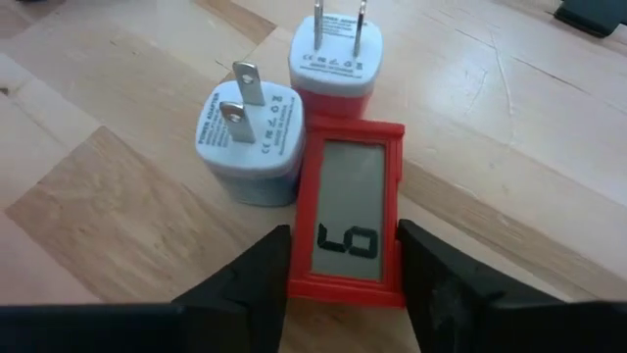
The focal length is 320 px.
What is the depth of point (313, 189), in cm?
10.2
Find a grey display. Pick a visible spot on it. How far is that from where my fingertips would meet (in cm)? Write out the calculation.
Where the fingertips would meet: pixel (345, 235), depth: about 11.0 cm
Grey display: pixel (347, 253), depth: about 9.7 cm
Forward = object depth - fingertip depth = 9.7 - 11.0 = -1.3 cm
Right of the fingertips: about 0.0 cm
Down from the fingertips: about 0.3 cm
Total distance = sqrt(forward^2 + right^2 + down^2) = sqrt((-1.3)^2 + 0.0^2 + 0.3^2) = 1.3 cm
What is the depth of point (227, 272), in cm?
7.0
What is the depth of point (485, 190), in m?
0.120
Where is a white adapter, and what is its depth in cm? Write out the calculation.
Pixel: (251, 126)
Edges: (197, 126), (302, 141)
Size in the image = sqrt((302 - 197)^2 + (141 - 126)^2) = 106 px
Actual size: about 3.0 cm
Distance from the camera = focal length * actual size / size in the image = 320 * 3.0 / 106 = 9.1 cm
